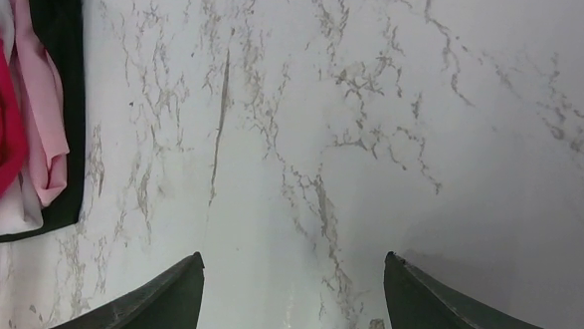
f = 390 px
Is the pink garment @ (38,76) on the gripper's right or left side?
left
Question for the scene: gripper goes 13 inches ahead in its facing direction — is the pink garment @ (38,76) still beyond it?
No
